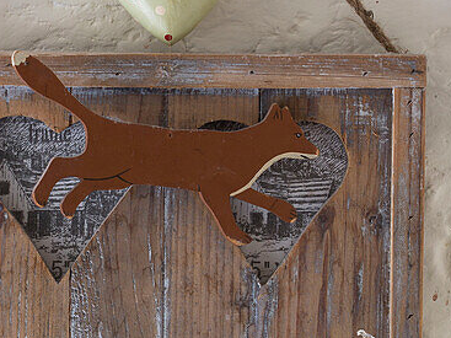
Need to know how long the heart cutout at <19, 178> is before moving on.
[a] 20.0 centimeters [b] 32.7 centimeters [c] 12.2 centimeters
c
